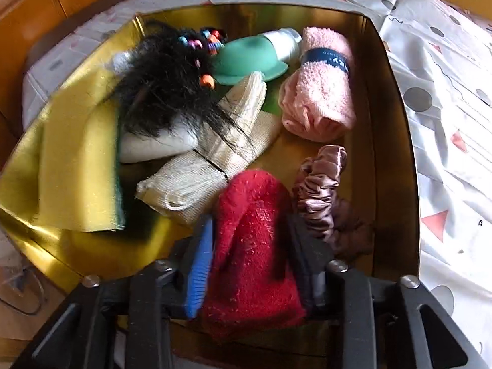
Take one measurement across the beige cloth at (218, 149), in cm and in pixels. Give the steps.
Real size ≈ 8.6 cm
Edges: (158, 212), (261, 106)
Size in pixels = sqrt((261 - 158)^2 + (212 - 106)^2) = 148 px
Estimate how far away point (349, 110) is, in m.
0.152
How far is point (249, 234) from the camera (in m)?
0.112
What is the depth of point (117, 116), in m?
0.138
